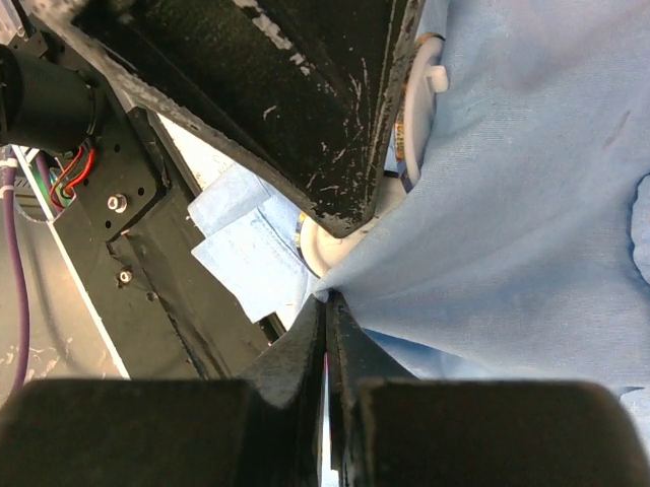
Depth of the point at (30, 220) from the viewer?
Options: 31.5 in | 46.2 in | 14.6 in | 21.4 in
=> 14.6 in
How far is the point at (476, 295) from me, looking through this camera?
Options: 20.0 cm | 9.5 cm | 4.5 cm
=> 20.0 cm
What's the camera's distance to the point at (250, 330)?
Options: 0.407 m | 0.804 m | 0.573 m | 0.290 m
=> 0.290 m
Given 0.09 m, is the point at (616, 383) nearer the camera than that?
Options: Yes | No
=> No
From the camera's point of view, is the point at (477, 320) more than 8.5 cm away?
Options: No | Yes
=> Yes
